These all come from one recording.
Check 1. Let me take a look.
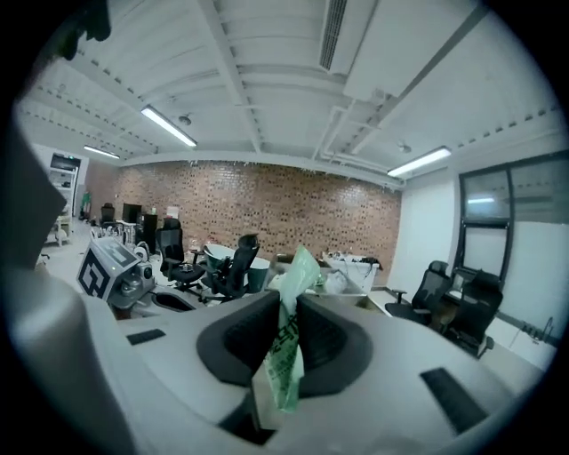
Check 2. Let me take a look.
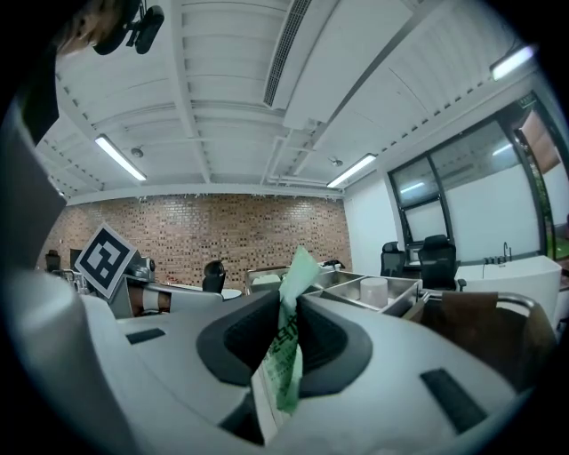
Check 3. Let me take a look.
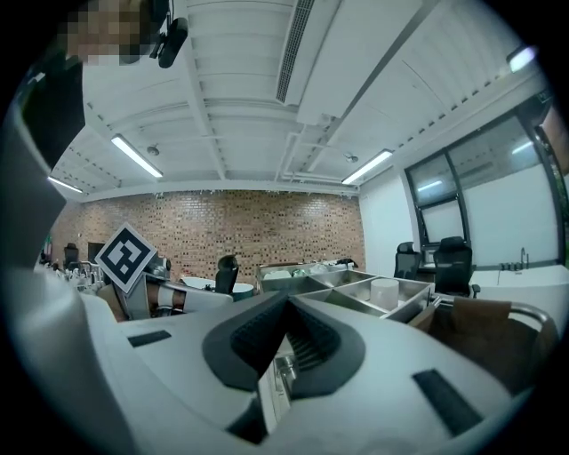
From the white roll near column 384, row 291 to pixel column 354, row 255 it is 9.9 ft.
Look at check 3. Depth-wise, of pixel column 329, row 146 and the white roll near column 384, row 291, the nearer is the white roll near column 384, row 291.
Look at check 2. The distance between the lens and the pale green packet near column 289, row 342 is 0.3 ft.
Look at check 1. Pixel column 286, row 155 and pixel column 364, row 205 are 6.2 ft apart.
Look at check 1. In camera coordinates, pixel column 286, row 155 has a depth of 8.1 ft.
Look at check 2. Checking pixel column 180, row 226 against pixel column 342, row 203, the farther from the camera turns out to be pixel column 342, row 203.
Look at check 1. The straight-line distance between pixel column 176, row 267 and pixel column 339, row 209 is 9.7 ft.
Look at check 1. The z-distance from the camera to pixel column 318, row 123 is 5.6 ft.
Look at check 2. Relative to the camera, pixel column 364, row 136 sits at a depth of 5.6 ft.
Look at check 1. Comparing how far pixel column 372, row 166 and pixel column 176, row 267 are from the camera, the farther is pixel column 372, row 166.
